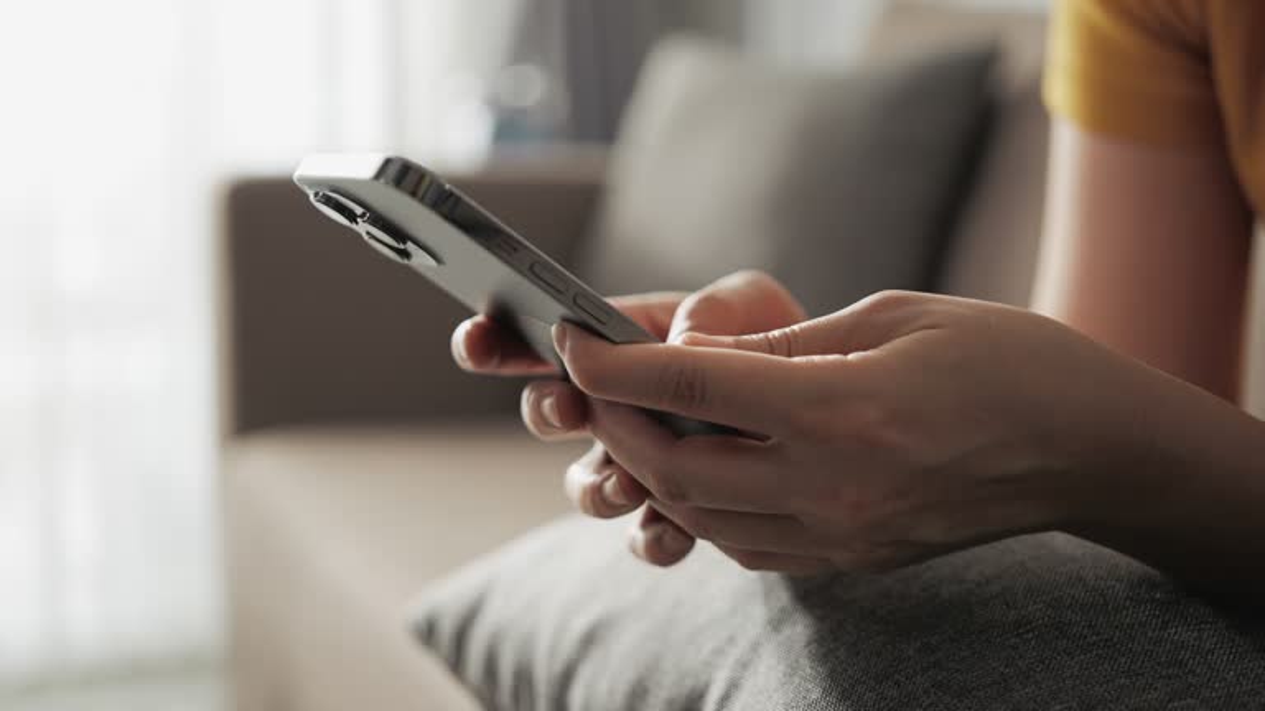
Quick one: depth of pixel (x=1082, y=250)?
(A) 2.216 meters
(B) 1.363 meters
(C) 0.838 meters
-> C
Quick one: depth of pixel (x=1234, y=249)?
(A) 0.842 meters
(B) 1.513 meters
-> A
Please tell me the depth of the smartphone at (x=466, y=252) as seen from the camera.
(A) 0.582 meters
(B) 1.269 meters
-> A
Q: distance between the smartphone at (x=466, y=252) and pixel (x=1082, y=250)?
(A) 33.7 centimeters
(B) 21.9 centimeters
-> A
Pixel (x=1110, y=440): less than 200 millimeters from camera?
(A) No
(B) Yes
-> A
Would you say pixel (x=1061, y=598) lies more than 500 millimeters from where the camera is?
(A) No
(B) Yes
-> B
